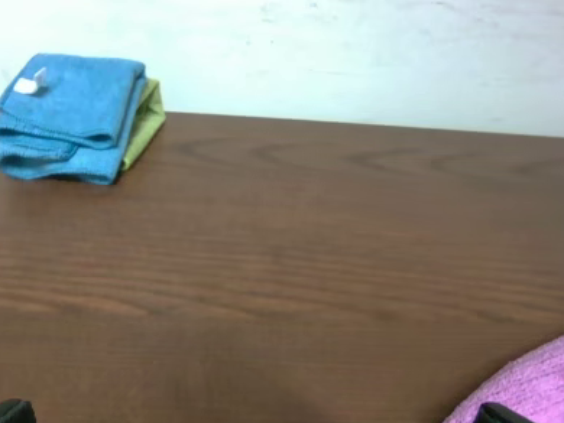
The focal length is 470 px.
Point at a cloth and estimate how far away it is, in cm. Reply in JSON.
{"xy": [64, 124], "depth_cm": 43.4}
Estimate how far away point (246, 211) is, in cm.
43.6
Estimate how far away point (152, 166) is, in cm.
49.0
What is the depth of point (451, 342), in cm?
32.8
